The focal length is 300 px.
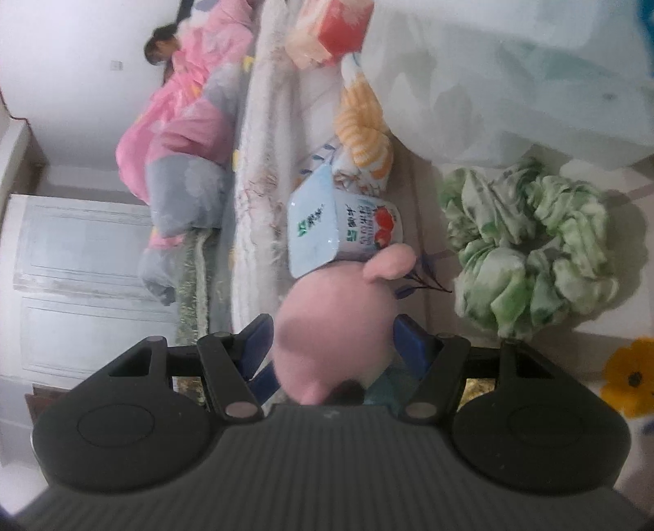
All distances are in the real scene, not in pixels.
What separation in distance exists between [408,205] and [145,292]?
9.392ft

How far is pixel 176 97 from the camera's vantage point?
34.82 inches

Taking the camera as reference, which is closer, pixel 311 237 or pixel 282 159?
pixel 311 237

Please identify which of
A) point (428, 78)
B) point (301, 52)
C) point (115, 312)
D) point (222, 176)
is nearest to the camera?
point (428, 78)

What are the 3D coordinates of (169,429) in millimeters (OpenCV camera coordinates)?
(-33, 35, 47)

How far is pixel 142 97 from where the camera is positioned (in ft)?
6.836

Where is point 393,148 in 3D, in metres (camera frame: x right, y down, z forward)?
(0.044, -0.076, 0.212)

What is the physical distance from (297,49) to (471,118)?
27.9 cm

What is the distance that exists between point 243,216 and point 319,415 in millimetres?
296

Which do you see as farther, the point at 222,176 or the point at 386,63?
the point at 222,176

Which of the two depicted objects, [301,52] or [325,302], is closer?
[325,302]

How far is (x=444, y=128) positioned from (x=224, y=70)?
64.0cm

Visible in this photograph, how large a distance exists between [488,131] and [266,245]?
0.236m

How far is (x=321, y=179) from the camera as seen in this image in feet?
0.613

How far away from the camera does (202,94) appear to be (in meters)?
0.560

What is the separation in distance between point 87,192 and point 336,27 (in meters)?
3.960

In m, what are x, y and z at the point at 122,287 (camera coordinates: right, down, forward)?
(-1.923, 0.325, 2.292)

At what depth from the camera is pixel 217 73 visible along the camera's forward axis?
0.569 m

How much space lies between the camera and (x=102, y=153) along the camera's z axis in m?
2.673

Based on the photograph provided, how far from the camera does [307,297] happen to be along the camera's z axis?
13.4 centimetres

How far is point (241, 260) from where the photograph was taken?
319 mm

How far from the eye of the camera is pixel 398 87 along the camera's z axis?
12.7 centimetres

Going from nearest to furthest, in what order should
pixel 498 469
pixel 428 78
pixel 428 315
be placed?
pixel 498 469, pixel 428 78, pixel 428 315
